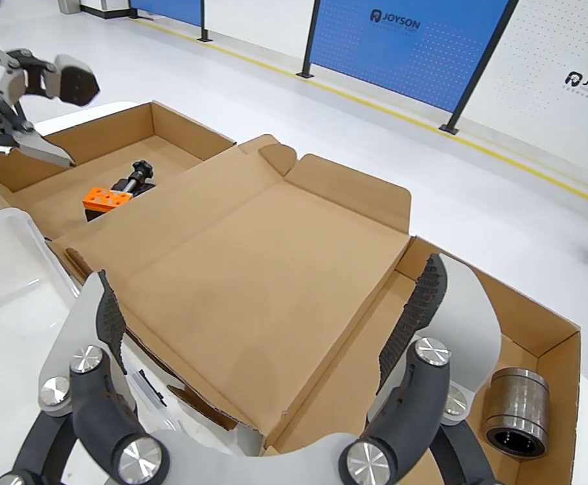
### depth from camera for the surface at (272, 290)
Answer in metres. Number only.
0.32

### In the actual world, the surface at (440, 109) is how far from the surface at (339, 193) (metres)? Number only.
2.57

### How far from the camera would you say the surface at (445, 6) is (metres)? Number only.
2.22

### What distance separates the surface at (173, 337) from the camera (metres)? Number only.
0.27

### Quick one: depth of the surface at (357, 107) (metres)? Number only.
2.61

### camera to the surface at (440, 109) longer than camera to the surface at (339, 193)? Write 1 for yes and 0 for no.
1

